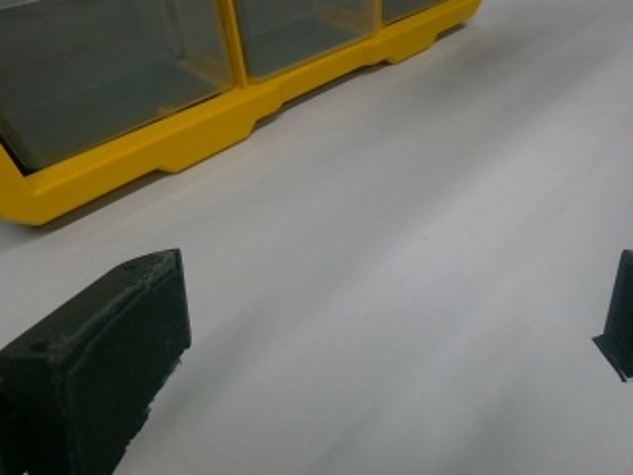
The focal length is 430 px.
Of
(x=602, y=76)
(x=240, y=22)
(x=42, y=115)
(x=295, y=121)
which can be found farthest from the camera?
(x=602, y=76)

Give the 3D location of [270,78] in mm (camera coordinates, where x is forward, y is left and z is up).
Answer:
(263, 27, 96)

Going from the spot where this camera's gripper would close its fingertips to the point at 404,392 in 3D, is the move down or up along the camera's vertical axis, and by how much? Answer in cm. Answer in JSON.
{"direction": "down", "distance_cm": 4.7}

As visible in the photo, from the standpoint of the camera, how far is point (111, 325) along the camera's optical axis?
7.2 centimetres

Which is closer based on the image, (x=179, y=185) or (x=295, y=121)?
(x=179, y=185)

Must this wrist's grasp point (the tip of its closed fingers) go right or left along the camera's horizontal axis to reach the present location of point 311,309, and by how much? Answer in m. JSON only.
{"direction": "left", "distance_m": 0.022}

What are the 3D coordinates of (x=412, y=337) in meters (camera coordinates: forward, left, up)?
(0.162, -0.037, -0.038)

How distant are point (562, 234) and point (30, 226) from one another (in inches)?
10.07

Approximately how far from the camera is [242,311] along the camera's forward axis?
177 millimetres

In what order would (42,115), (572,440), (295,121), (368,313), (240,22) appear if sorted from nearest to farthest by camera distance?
(572,440), (368,313), (42,115), (240,22), (295,121)

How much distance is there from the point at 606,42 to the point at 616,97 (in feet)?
0.33

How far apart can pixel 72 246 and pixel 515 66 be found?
0.32m

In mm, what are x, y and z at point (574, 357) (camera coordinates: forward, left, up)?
(150, -96, -45)

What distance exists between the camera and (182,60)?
225mm

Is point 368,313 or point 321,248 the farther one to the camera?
point 321,248

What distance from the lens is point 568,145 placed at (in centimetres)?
24.3

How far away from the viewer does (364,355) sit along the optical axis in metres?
0.16

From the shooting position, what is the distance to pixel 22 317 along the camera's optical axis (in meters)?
0.18

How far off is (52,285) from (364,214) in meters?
0.14

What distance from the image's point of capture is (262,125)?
275mm

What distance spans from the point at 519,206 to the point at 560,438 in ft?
0.38

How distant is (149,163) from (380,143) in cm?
12.8

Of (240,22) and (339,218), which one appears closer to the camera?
(339,218)

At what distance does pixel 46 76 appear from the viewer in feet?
0.61

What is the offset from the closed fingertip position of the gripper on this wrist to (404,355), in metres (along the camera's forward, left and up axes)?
(0.046, -0.012, -0.036)

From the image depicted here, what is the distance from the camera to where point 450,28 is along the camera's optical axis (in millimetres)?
378

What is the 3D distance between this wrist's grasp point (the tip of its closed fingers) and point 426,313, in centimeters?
6.6
